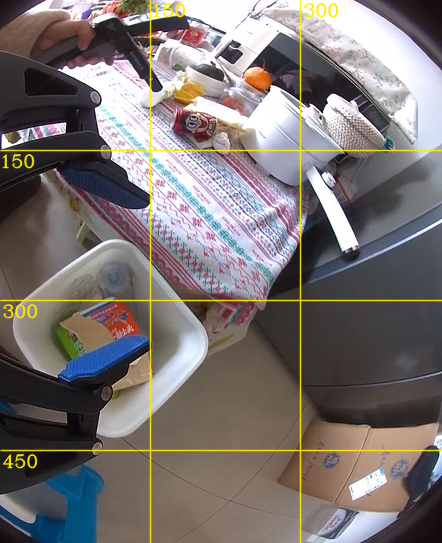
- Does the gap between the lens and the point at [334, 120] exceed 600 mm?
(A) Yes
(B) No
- B
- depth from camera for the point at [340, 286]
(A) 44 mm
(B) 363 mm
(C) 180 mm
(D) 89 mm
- B
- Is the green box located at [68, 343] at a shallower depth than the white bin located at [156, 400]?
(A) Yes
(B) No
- B
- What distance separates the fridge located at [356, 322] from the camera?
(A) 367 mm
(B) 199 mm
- A
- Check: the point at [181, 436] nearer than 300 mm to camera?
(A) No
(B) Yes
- A
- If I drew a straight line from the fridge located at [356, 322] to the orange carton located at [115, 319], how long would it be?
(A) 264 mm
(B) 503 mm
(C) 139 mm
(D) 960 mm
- B
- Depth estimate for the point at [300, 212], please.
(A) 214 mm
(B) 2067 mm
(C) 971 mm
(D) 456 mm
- D
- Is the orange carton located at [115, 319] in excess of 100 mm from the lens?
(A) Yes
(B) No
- A
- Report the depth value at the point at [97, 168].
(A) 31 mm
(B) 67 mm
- B
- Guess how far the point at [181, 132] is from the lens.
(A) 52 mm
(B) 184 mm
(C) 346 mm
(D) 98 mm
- C
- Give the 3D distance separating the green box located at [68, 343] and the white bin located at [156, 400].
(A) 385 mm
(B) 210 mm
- B
